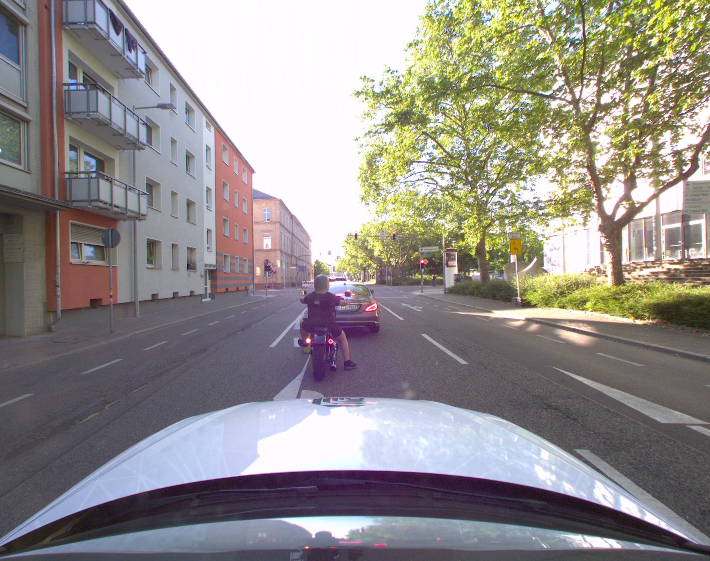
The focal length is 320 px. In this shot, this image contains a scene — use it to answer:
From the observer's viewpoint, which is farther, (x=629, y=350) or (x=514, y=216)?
(x=514, y=216)

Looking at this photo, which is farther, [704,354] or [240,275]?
[240,275]

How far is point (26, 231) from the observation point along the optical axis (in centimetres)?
829

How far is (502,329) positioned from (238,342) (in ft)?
24.2

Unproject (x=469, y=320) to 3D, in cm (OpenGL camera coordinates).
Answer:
(396, -137, -1152)

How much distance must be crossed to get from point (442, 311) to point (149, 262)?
45.5 ft

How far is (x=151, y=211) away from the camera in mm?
13957

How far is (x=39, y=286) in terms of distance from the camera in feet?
28.3

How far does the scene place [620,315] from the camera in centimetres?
1062

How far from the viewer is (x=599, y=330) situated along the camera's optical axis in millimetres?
9040

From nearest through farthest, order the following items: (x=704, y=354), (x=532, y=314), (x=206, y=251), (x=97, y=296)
(x=704, y=354) → (x=97, y=296) → (x=532, y=314) → (x=206, y=251)

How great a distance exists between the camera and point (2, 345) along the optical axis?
24.1ft

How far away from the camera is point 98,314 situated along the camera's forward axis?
1095 centimetres

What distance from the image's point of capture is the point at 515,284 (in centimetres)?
1636

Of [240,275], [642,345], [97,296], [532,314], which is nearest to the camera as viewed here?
[642,345]

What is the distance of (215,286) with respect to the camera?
71.3 feet

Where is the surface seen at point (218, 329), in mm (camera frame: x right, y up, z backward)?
(-4486, -1576, -10148)

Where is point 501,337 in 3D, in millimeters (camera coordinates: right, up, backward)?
(3627, -1395, -8313)

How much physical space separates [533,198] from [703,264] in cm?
792

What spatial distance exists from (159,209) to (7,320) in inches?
310

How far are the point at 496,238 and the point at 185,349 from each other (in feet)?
84.0

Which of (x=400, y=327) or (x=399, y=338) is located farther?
(x=400, y=327)

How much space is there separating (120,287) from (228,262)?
12.5 m
